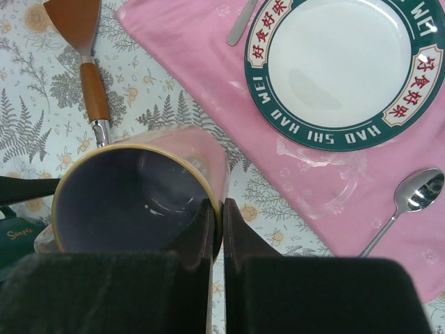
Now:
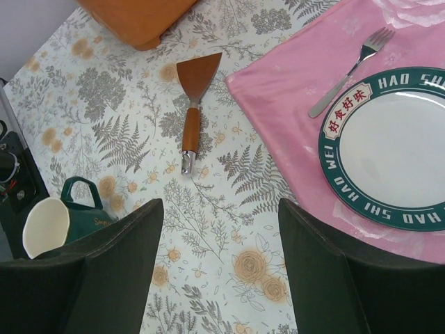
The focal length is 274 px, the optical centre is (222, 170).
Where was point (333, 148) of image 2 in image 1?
[263, 78]
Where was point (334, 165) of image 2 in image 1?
[268, 98]
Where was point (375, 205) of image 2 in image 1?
[317, 132]
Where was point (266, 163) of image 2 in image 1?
[193, 111]
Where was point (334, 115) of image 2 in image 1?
[255, 37]
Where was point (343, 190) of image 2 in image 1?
[282, 123]
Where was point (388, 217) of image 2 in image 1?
[332, 141]
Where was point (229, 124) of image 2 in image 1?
[137, 75]
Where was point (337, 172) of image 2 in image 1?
[272, 105]
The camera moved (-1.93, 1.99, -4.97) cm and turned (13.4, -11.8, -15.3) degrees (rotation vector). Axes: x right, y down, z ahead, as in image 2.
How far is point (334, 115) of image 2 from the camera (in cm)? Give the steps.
In image 1: (255, 37)
Lens distortion: small
With the camera's turn undone = (255, 37) rotated by (-13.4, 11.8, 15.3) degrees = (335, 124)
Parallax in y = 124 - 115 = 9 px, too small to triangulate
Estimated depth ≈ 35.5 cm
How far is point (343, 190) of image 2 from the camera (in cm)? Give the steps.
In image 1: (282, 123)
Lens distortion: small
With the camera's turn undone = (282, 123) rotated by (-13.4, 11.8, 15.3) degrees = (346, 213)
Parallax in y = 213 - 190 = 23 px
Pixels from centre = 213 - 170 = 43 px
Depth = (focal length · move down - pixels from centre · move ahead) / parallax = (274 · 1.99 - 43 · (-4.97)) / 23 = (545.26 - (-213.71)) / 23 = 758.97 / 23 = 33.0 cm
